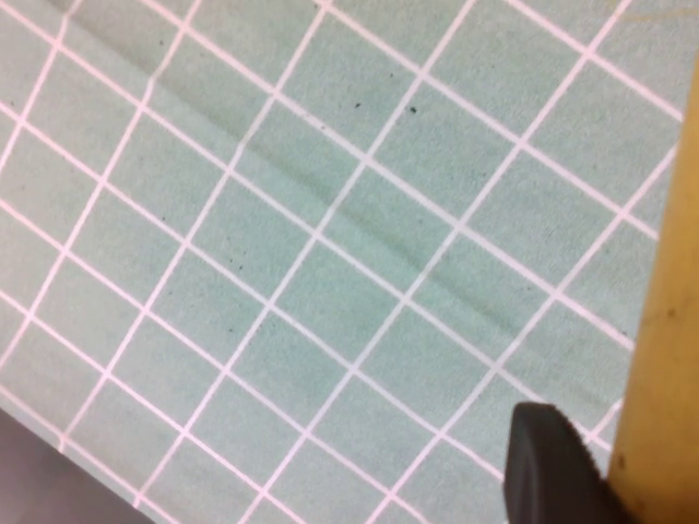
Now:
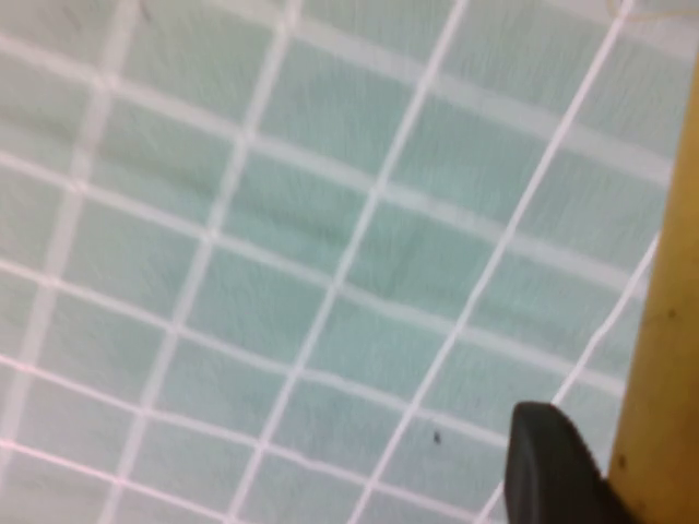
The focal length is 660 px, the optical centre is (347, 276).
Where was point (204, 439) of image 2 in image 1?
[345, 468]
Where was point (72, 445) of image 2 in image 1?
[236, 443]
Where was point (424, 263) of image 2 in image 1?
[577, 367]
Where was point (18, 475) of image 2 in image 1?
[183, 456]
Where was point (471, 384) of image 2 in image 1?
hidden
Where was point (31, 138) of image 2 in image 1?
[296, 194]
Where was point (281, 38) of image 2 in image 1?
[508, 164]
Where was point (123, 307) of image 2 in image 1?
[318, 339]
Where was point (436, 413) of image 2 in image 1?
hidden
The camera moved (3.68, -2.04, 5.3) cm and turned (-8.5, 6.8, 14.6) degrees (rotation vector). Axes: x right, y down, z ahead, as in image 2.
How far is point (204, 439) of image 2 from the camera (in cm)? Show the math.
In image 1: (345, 468)
Lens distortion: small
Without the rotation = (345, 468) rotated by (8.5, -6.8, -14.6) degrees = (303, 371)
Disparity in x = 303 - 204 = 99 px
Pixels from centre = 303 - 347 = -44 px
Depth = (focal length * move right - pixels from centre * move ahead) / disparity = (660 * 3.68 - (-44) * 5.3) / 99 = (2428.8 - (-233.2)) / 99 = 2662 / 99 = 26.9 cm
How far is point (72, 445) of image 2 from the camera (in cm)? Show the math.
In image 1: (236, 443)
Lens distortion: small
Without the rotation = (236, 443) rotated by (8.5, -6.8, -14.6) degrees = (192, 378)
Disparity in x = 192 - 72 = 120 px
Pixels from centre = 192 - 347 = -155 px
Depth = (focal length * move right - pixels from centre * move ahead) / disparity = (660 * 3.68 - (-155) * 5.3) / 120 = (2428.8 - (-821.5)) / 120 = 3250.3 / 120 = 27.1 cm
